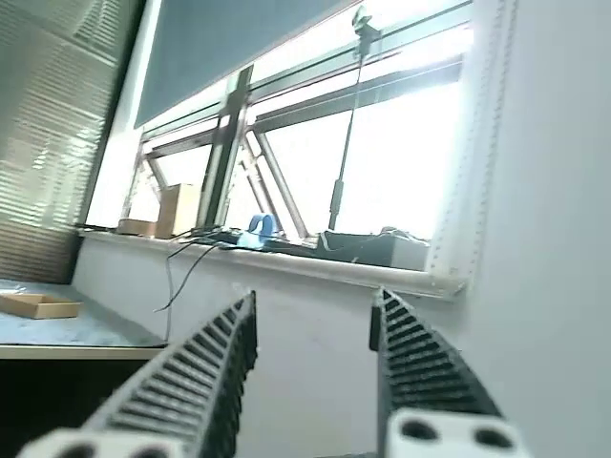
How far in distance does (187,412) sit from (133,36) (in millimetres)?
2140

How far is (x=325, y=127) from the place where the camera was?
106.3cm

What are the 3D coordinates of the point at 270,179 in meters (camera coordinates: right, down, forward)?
(-0.093, -0.144, 1.180)

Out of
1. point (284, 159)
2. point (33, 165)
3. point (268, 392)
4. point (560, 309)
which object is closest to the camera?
point (560, 309)

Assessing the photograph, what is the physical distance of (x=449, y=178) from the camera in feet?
2.085

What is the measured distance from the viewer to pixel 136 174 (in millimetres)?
1878

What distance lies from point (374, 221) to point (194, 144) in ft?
3.181

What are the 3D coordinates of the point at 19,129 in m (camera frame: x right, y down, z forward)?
(-1.081, -0.391, 1.638)

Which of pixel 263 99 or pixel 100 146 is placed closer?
pixel 263 99

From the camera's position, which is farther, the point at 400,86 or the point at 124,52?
the point at 124,52

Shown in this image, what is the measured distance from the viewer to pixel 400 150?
850 millimetres

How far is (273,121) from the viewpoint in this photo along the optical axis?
1223 millimetres

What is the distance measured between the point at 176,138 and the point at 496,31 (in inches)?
51.67

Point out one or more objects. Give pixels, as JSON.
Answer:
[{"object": "window sill", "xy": [250, 257]}]

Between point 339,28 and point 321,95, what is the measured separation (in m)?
0.169

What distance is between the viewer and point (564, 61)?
0.556m

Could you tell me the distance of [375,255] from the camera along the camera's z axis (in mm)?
713

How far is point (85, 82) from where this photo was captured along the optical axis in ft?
5.836
